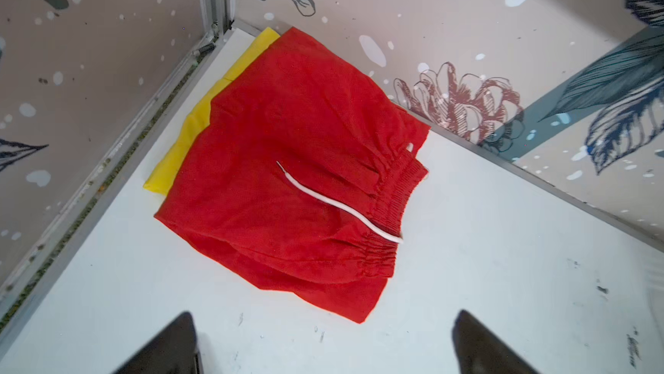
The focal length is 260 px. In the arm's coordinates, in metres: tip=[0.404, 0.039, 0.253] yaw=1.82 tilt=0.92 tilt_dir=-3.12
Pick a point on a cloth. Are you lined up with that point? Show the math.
Cloth: at (302, 113)
Spot straight below the gripper: (261, 306)
Error right in the picture ~ 0.022 m
Error up in the picture ~ 0.198 m
Picture right, in the arm's axes = (cos(yaw), sin(yaw)) = (cos(1.82), sin(1.82)) = (-0.247, 0.969)
Picture up, in the arm's axes = (-sin(yaw), cos(yaw)) = (-0.969, -0.247)
Move = error right * picture right + error up * picture up = 0.022 * (-0.247, 0.969) + 0.198 * (-0.969, -0.247) = (-0.197, -0.028) m
New position = tip + move = (0.404, 0.039) + (-0.197, -0.028) = (0.207, 0.011) m
Distance to move = sqrt((-0.197)**2 + (-0.028)**2) = 0.199 m
Lined up (within 0.02 m)? 0.199 >= 0.02, so no
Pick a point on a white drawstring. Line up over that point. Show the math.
White drawstring: at (315, 194)
Spot straight below the gripper: (261, 306)
Error right in the picture ~ 0.045 m
Error up in the picture ~ 0.111 m
Picture right, in the arm's axes = (cos(yaw), sin(yaw)) = (cos(1.82), sin(1.82)) = (-0.247, 0.969)
Picture up, in the arm's axes = (-sin(yaw), cos(yaw)) = (-0.969, -0.247)
Move = error right * picture right + error up * picture up = 0.045 * (-0.247, 0.969) + 0.111 * (-0.969, -0.247) = (-0.119, 0.016) m
New position = tip + move = (0.404, 0.039) + (-0.119, 0.016) = (0.285, 0.055) m
Distance to move = sqrt((-0.119)**2 + 0.016**2) = 0.120 m
Lined up to begin with (within 0.02 m)? 0.120 >= 0.02, so no
